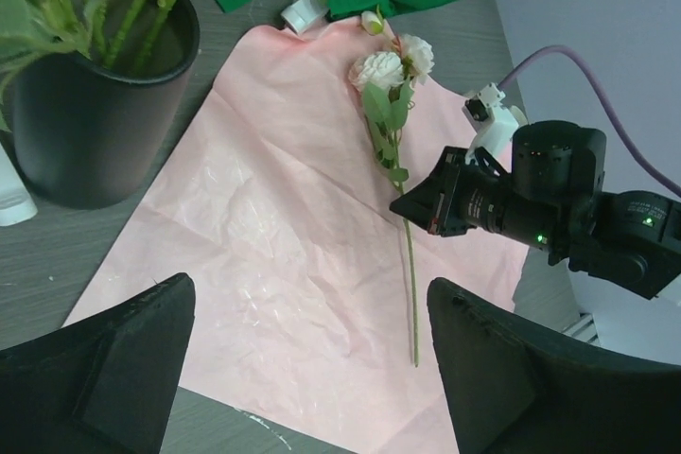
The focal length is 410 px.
If the camera may only move in a straight line, which of the black vase or the flower at (375, 68) is the shorter trip to bump?
A) the black vase
B) the flower
A
Would the black vase be in the half of this photo touching the neighbouring image if the neighbour went on the right?
A) no
B) yes
A
If the two were slid sideways, each keeping its distance from the camera, until they overlapped in the picture, which of the flower at (375, 68) or the black vase would be partly hidden?
A) the flower
B) the black vase
A
Swiping the black vase away from the gripper: left or right, from the camera's view?
A) right
B) left
B
